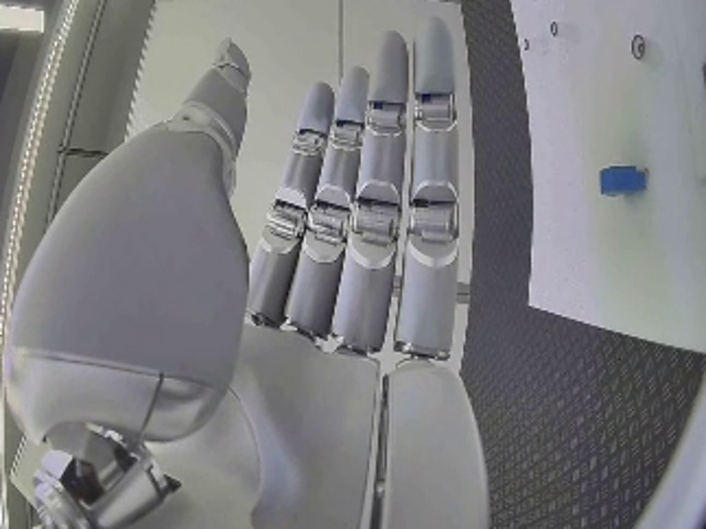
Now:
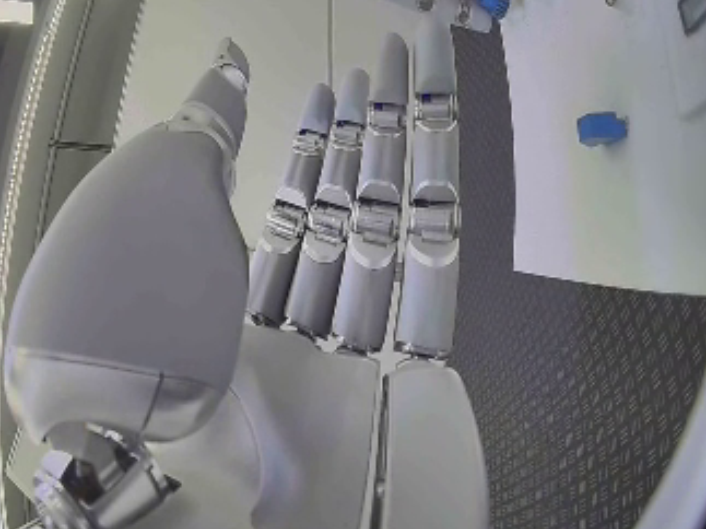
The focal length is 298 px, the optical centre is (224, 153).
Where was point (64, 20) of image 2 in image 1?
[75, 26]
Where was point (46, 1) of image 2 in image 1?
[57, 7]
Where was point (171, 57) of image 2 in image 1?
[181, 68]
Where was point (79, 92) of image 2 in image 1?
[89, 100]
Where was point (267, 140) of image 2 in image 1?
[277, 153]
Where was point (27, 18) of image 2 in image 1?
[37, 25]
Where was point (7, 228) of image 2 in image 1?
[15, 234]
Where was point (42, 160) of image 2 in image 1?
[51, 166]
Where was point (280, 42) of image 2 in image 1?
[291, 54]
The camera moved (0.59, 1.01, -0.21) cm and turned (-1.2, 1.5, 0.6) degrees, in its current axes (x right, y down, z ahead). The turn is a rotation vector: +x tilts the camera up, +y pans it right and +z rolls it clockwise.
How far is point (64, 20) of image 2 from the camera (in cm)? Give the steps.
In image 1: (75, 26)
Lens distortion: too large to triangulate
Depth ~ 147.8 cm
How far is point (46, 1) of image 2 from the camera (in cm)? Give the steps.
In image 1: (57, 7)
Lens distortion: too large to triangulate
Depth ~ 130.6 cm
